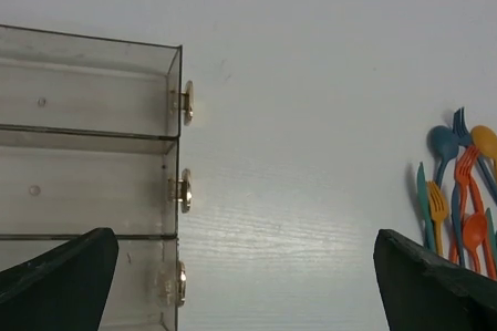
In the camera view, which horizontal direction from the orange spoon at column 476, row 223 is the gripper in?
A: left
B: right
A
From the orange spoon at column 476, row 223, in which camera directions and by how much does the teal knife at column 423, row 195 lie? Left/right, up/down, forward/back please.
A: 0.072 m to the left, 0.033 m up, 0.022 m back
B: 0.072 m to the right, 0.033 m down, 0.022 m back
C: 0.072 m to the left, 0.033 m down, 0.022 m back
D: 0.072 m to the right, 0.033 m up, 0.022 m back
A
